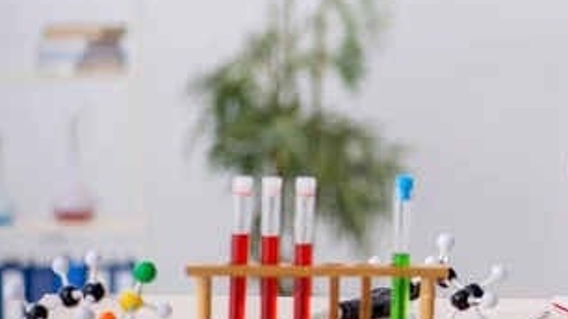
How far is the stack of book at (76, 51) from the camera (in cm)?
517.7
